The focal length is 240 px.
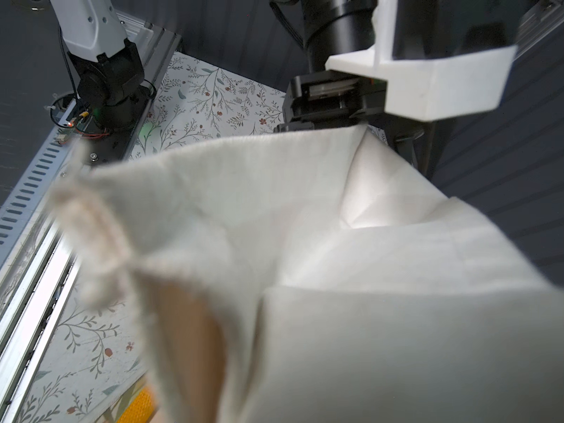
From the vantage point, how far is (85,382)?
0.277m

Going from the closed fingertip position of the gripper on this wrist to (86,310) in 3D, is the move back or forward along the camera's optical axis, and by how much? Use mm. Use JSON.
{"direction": "forward", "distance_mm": 208}

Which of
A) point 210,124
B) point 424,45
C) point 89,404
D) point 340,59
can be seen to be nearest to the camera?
point 424,45

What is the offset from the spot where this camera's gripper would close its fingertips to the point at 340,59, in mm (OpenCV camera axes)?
(42, -132, 45)

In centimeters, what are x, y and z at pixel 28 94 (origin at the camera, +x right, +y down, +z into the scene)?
(-44.9, -19.3, 37.4)

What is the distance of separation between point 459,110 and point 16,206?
0.504 m

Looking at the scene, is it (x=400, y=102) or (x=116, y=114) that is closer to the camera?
(x=400, y=102)

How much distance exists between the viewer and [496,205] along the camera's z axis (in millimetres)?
563

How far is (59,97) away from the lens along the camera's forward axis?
39.4 centimetres

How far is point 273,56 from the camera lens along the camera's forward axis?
0.630m

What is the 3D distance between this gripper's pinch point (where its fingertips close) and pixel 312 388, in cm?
3.1

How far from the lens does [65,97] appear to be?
15.63 inches

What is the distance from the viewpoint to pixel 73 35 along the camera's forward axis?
0.267m

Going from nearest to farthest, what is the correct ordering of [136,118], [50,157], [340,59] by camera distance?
[340,59], [50,157], [136,118]

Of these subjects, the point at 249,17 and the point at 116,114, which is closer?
the point at 116,114

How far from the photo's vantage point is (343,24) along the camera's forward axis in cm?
15.3

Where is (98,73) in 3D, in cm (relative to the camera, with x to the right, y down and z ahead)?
(-25.2, -17.6, 29.9)

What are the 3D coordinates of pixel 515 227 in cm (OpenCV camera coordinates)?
(46.6, 2.9, 52.5)

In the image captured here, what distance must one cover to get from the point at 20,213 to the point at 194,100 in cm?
35.9

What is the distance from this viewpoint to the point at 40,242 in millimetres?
308

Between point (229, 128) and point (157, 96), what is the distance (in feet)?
0.532

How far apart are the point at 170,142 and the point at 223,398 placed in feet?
1.538

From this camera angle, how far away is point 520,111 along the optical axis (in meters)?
0.559

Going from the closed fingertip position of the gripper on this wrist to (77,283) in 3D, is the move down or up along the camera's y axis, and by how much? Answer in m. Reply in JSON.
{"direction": "down", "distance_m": 0.047}

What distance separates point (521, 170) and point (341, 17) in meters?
0.591

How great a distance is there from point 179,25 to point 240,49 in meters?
0.159
